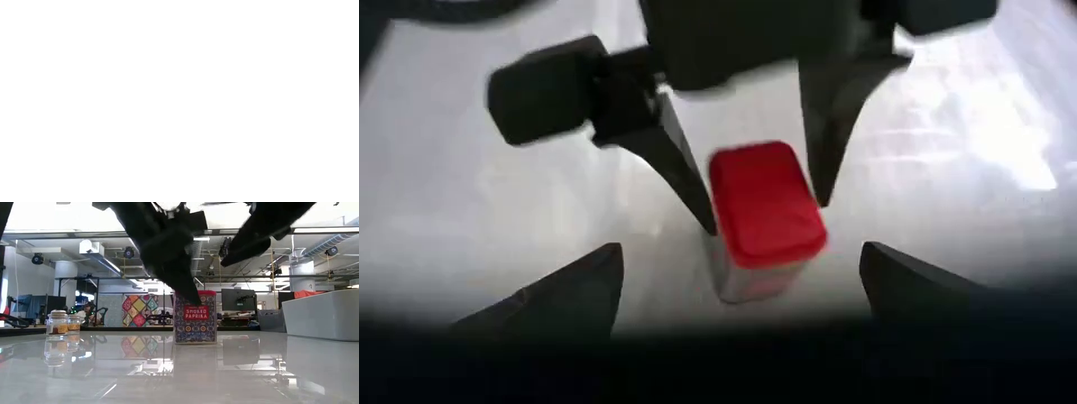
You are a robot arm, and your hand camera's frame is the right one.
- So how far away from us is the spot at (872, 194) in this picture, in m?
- 0.277 m
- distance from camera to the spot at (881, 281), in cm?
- 9.6 cm
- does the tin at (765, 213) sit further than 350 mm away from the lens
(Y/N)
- N
